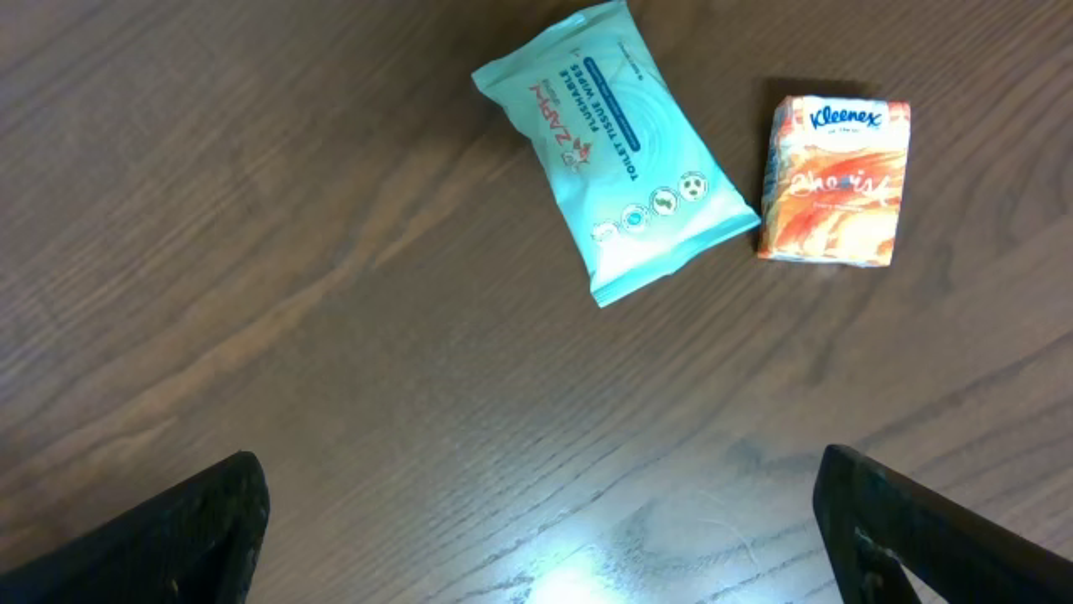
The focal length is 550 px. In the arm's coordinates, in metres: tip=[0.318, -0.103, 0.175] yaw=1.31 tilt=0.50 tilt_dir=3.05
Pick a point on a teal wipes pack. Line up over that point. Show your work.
Teal wipes pack: pixel (649, 202)
Spot straight below the gripper: (568, 391)
Offset right in the picture ~ 0.039 m
Offset up in the picture ~ 0.090 m
Picture right, in the arm's axes = (cos(yaw), sin(yaw)) = (cos(1.31), sin(1.31)) = (0.258, 0.966)
Picture up, in the arm's axes = (-sin(yaw), cos(yaw)) = (-0.966, 0.258)
Move = offset right * picture right + offset up * picture up = 0.039 * (0.258, 0.966) + 0.090 * (-0.966, 0.258) = (-0.077, 0.061) m
Goal = tip + move = (0.318, -0.103) + (-0.077, 0.061) = (0.241, -0.042) m
Length of the move = sqrt((-0.077)**2 + 0.061**2) = 0.098 m
Already lined up (within 0.02 m)? 0.098 >= 0.02, so no
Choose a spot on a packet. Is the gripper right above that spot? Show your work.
Packet: pixel (840, 136)
Spot straight below the gripper: (568, 391)
Offset right in the picture ~ 0.122 m
Offset up in the picture ~ 0.116 m
Picture right, in the arm's axes = (cos(yaw), sin(yaw)) = (cos(1.31), sin(1.31)) = (0.258, 0.966)
Picture up, in the arm's axes = (-sin(yaw), cos(yaw)) = (-0.966, 0.258)
Move = offset right * picture right + offset up * picture up = 0.122 * (0.258, 0.966) + 0.116 * (-0.966, 0.258) = (-0.081, 0.148) m
Goal = tip + move = (0.318, -0.103) + (-0.081, 0.148) = (0.237, 0.045) m
Length of the move = sqrt((-0.081)**2 + 0.148**2) = 0.169 m
Lined up (within 0.02 m)? 0.169 >= 0.02, so no
